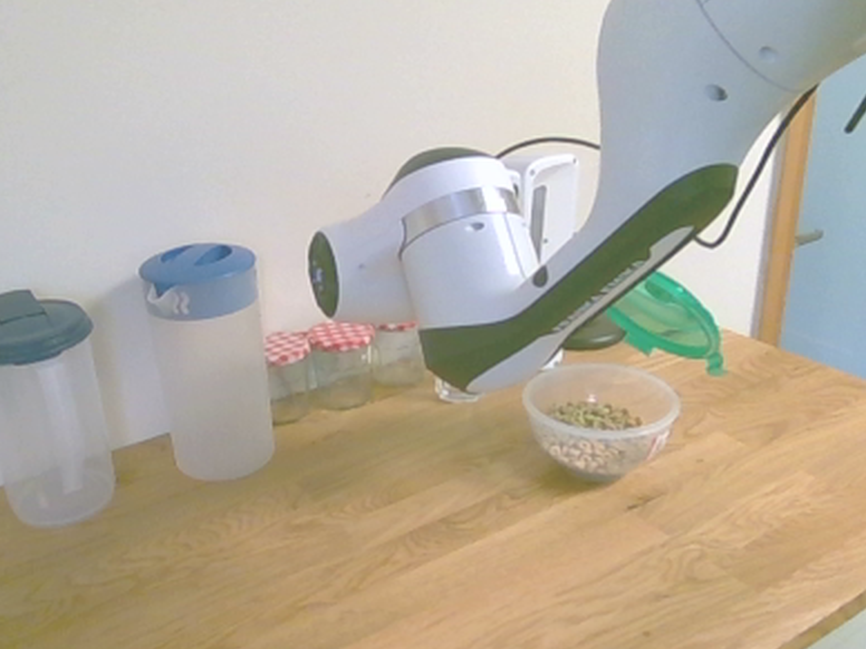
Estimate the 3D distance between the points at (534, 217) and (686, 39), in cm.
34.2
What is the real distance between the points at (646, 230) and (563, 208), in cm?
30.1
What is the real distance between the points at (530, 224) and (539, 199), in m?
0.023
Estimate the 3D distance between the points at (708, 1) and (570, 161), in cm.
35.3
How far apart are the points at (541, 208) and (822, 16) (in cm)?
37.5
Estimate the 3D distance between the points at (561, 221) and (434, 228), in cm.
21.7
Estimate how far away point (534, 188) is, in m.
0.766
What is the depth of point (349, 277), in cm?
66.9
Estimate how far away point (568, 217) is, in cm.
79.4
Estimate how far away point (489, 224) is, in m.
0.616
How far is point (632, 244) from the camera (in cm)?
50.3
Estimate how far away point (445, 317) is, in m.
0.611
